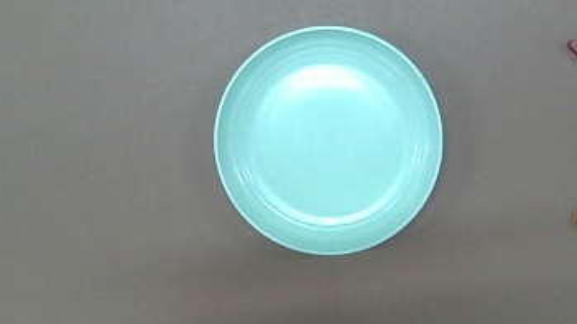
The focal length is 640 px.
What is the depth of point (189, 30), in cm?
56.3
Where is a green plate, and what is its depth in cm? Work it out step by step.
Position in the image: (329, 120)
Opposite edges: (214, 140), (441, 140)
Span in the image = 441 - 214 = 227 px
Physical span: about 19.6 cm
Distance from the camera = focal length * physical span / span in the image = 640 * 19.6 / 227 = 55.3 cm
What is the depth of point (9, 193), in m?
0.587
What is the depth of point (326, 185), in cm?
57.3
